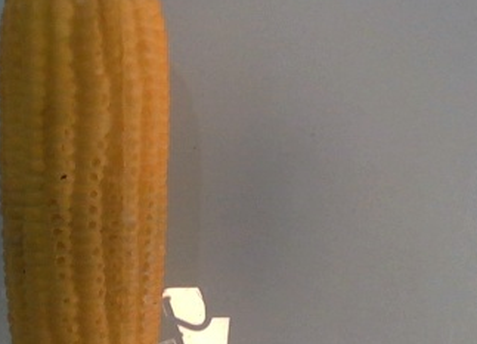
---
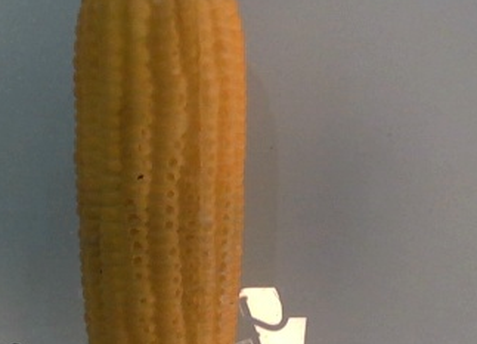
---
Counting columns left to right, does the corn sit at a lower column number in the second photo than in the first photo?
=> No
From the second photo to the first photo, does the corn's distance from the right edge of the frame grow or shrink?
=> Grow
